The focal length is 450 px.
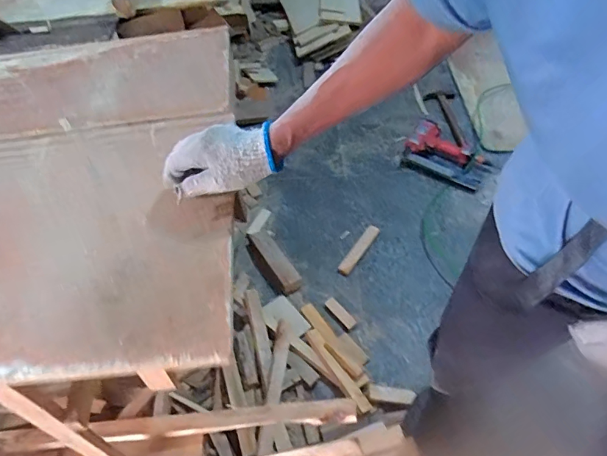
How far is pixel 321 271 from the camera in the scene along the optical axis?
146.8cm

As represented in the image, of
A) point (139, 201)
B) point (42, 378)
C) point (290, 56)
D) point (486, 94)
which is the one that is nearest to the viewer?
point (42, 378)

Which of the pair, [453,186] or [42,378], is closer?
[42,378]

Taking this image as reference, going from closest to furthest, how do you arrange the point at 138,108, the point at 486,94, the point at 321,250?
1. the point at 138,108
2. the point at 321,250
3. the point at 486,94

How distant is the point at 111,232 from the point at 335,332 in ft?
2.893

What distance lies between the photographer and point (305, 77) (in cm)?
196.1

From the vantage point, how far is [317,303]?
4.566ft

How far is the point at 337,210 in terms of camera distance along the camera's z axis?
1601 millimetres

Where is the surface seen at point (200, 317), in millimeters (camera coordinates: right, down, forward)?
(-114, 99, 499)

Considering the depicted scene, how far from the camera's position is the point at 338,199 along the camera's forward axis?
5.330 ft

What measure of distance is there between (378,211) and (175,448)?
3.258 feet

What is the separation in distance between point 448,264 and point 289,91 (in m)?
1.034

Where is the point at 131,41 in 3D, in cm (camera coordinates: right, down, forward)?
(-32.3, -35.1, 84.2)

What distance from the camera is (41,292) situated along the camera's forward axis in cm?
52.8

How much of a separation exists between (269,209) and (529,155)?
112.9cm

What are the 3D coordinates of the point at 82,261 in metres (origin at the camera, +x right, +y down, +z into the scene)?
(-0.270, 0.041, 0.548)

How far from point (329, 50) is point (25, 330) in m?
1.829

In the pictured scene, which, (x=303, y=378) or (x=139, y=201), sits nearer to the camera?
(x=139, y=201)

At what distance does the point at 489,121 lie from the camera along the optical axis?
176.0 cm

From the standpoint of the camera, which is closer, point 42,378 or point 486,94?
point 42,378

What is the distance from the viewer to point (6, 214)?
2.002 feet

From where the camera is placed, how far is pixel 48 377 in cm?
46.5

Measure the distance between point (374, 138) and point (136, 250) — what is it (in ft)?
4.203
